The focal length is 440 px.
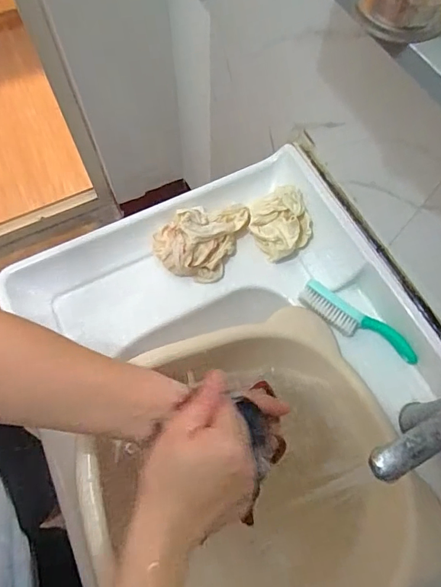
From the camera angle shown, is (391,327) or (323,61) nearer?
(323,61)

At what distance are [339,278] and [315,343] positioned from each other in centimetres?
9.6

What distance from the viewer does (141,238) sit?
0.607 m

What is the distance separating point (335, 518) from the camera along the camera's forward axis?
0.553 meters

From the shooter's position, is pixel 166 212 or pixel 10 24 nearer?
pixel 166 212

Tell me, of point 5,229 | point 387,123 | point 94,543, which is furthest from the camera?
point 5,229

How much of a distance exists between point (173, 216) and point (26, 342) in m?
0.297

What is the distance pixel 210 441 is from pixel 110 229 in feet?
1.145

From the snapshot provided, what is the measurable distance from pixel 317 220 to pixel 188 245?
19.4 centimetres

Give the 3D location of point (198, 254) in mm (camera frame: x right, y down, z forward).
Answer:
(-30, -56, 580)

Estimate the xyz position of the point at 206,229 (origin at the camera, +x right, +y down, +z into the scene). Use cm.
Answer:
(-1.9, -9.1, 58.4)

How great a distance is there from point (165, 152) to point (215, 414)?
3.620ft

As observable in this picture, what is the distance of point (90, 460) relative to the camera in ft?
1.385

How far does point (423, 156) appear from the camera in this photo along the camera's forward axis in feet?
1.472

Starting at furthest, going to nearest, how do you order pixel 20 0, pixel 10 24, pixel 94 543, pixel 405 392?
pixel 10 24, pixel 20 0, pixel 405 392, pixel 94 543

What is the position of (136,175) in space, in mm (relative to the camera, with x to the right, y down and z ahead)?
(-277, -397, 1399)

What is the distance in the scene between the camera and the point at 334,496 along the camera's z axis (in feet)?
1.840

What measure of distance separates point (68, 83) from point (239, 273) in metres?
0.820

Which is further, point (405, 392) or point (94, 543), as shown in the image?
point (405, 392)

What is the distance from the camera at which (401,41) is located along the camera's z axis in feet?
0.829

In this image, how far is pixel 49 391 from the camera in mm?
367

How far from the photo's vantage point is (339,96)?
50.9 centimetres

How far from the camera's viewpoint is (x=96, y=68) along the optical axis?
1.093m
